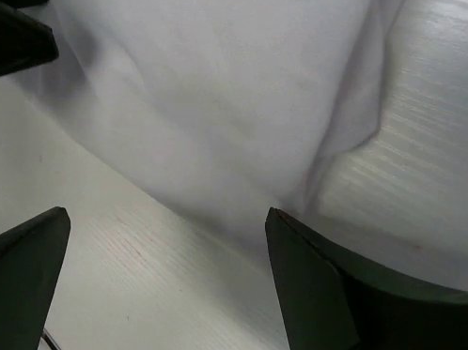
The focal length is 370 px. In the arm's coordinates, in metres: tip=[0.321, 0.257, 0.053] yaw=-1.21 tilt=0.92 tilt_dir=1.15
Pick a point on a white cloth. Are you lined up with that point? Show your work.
White cloth: pixel (218, 68)
Spot straight below the gripper: (225, 193)
Offset right in the picture ≈ -0.005 m
Offset up in the picture ≈ 0.057 m
Picture right, in the arm's axes = (cos(yaw), sin(yaw)) = (cos(-1.21), sin(-1.21)) = (0.353, -0.936)
Picture up, in the arm's axes = (-sin(yaw), cos(yaw)) = (0.936, 0.353)
Move = offset right * picture right + offset up * picture up = -0.005 * (0.353, -0.936) + 0.057 * (0.936, 0.353) = (0.052, 0.025) m
Goal = tip + move = (0.321, 0.257) + (0.052, 0.025) = (0.373, 0.282) m
Length of the move = sqrt(0.052^2 + 0.025^2) = 0.058 m
Lined up (within 0.02 m)? 0.058 >= 0.02, so no
